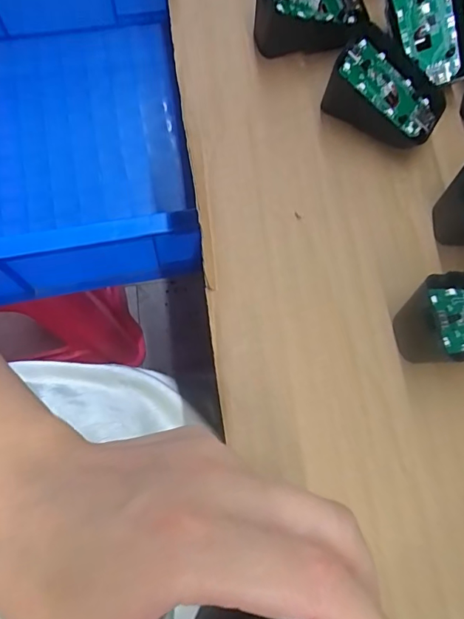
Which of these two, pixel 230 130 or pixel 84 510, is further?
pixel 230 130

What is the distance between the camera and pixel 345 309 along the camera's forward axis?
255 mm

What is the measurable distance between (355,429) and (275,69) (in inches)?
9.06

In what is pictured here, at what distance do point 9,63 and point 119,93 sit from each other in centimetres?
16.0

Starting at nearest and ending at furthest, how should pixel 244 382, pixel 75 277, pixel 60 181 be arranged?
pixel 244 382 < pixel 75 277 < pixel 60 181

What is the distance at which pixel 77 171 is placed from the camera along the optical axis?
574 millimetres

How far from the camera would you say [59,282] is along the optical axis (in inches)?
20.09

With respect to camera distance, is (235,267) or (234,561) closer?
(234,561)

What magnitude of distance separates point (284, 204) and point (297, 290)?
0.054 meters

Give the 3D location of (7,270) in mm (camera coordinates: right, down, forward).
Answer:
(-215, -37, 445)

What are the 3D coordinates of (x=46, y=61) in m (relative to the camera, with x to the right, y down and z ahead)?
(-0.253, -0.337, 0.634)

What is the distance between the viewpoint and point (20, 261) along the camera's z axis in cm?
42.9

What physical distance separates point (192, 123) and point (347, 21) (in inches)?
4.58

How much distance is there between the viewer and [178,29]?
30.7 cm

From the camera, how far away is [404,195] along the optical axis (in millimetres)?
281

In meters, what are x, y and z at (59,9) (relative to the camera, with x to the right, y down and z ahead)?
(-0.225, -0.390, 0.607)

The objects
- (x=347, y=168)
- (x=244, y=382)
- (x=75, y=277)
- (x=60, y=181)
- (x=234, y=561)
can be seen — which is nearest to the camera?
(x=234, y=561)

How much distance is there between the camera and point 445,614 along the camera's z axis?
218 millimetres

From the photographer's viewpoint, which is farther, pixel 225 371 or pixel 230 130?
pixel 230 130

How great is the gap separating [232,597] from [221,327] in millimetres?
142

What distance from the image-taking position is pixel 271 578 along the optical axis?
0.121 metres

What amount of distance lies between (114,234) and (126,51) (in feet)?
1.212

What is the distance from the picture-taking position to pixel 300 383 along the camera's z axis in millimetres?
240
